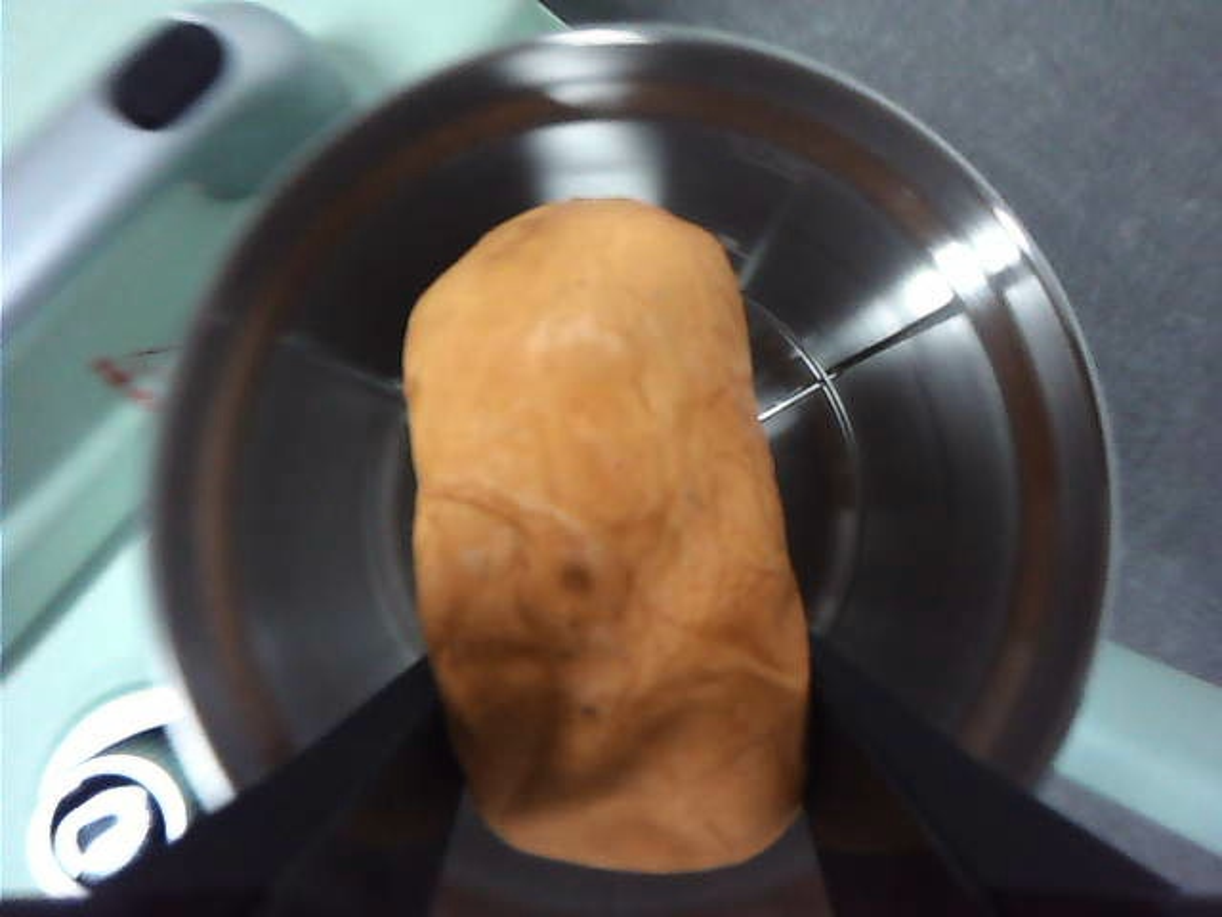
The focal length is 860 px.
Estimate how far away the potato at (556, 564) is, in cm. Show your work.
Actual span ~ 4.4 cm
Opposite edges: (417, 572), (787, 553)
Apparent span = sqrt((787 - 417)**2 + (572 - 553)**2) = 370 px
Depth = focal length * actual span / apparent span = 860 * 4.4 / 370 = 10.2 cm
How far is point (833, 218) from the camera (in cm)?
15.7
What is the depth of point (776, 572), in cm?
10.2
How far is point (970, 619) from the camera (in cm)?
15.8
